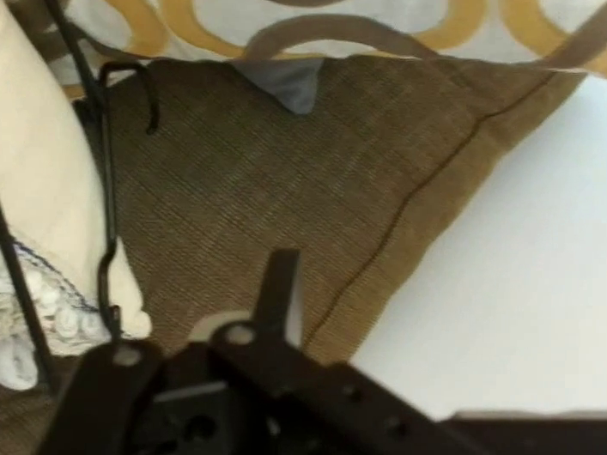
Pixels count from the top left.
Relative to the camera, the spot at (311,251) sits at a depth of twenty-three inches.
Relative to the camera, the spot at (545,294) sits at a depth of twenty-three inches.
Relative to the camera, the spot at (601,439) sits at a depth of four inches.
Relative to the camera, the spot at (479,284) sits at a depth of twenty-three inches.
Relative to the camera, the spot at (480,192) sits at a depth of twenty-five inches.
